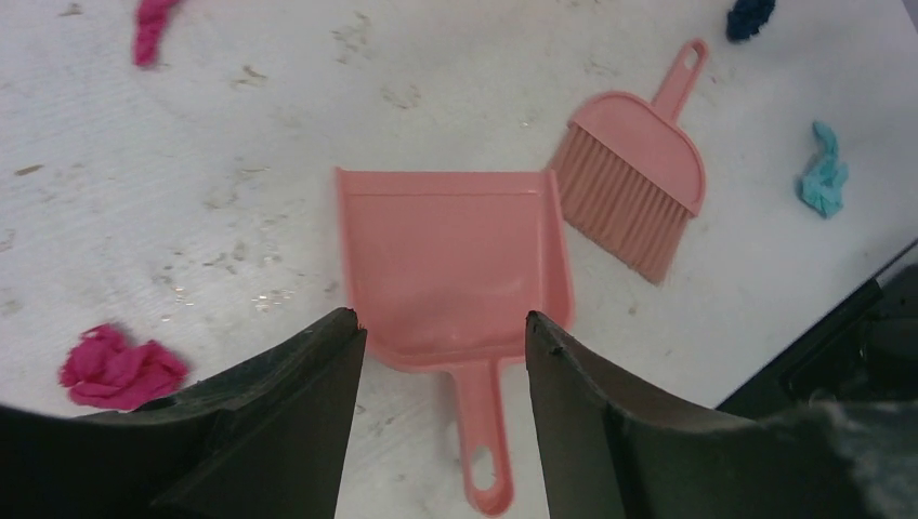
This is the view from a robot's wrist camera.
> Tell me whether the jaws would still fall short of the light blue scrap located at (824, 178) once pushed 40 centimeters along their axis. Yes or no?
No
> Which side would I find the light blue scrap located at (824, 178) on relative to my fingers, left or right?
Right
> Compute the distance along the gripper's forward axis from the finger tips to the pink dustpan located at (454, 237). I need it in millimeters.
Around 125 millimeters
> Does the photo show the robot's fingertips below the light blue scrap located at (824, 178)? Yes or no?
Yes
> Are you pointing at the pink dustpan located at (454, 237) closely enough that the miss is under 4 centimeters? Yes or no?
No
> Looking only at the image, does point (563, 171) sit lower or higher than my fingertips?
Higher
